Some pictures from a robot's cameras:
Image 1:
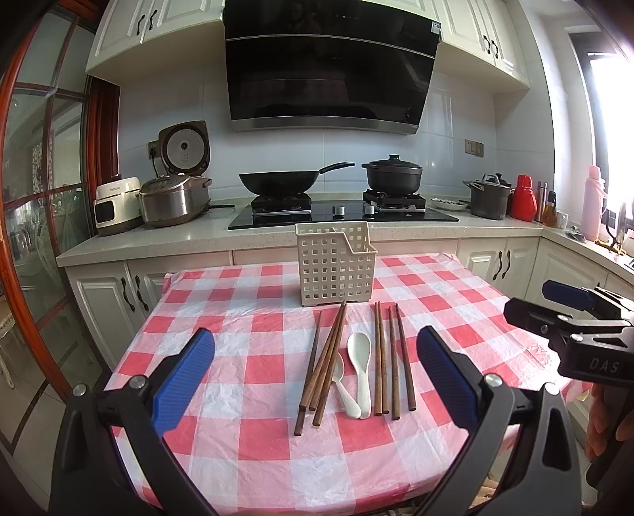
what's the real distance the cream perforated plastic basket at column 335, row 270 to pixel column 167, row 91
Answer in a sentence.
The distance is about 130.8 cm.
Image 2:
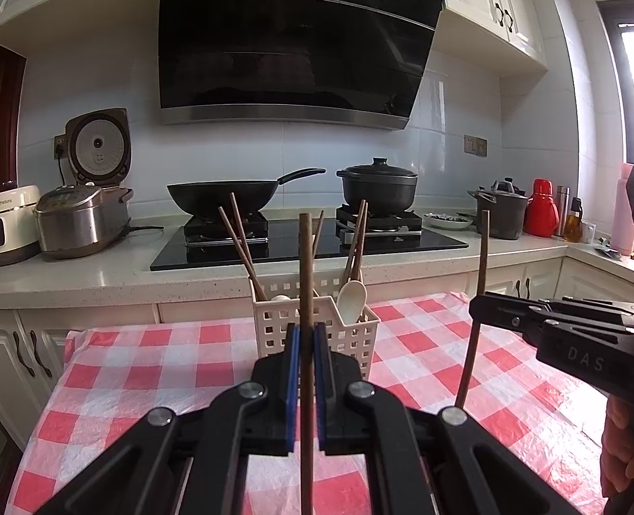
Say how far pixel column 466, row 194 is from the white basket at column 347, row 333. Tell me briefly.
134.1 cm
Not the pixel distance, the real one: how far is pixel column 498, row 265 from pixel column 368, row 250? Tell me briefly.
Roughly 39.3 cm in a straight line.
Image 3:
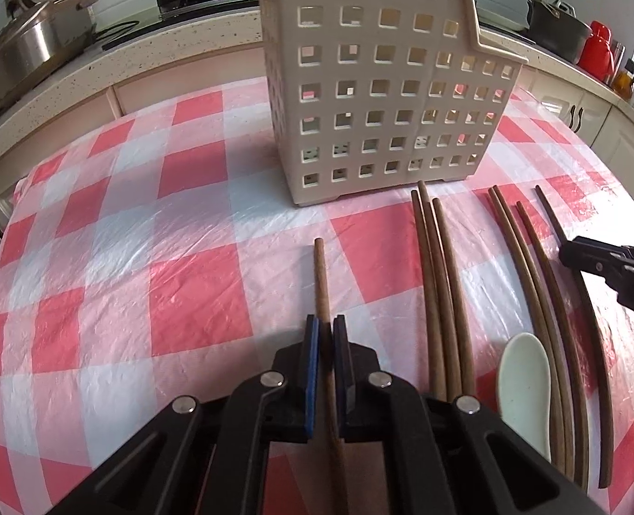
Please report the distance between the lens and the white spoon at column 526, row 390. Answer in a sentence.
It's roughly 9.7 cm from the lens.
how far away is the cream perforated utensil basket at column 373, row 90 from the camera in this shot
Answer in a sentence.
The depth is 12.0 cm.
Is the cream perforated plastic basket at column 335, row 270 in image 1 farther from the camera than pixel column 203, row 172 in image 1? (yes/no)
No.
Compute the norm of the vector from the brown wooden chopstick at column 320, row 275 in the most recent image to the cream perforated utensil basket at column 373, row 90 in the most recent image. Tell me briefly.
Around 9.7 cm, point to point.
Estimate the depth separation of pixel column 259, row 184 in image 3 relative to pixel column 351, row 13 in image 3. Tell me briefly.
Around 10.6 cm deeper.
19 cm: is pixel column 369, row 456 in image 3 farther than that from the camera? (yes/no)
No.
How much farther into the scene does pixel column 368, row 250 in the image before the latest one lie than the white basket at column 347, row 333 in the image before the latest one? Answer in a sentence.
Depth difference is 35.5 cm.
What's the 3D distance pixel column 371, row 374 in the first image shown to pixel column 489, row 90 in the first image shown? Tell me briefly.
Roughly 185.7 cm.
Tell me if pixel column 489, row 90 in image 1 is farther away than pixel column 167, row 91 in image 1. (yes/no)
Yes.
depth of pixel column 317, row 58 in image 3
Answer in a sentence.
Its depth is about 9.8 cm.
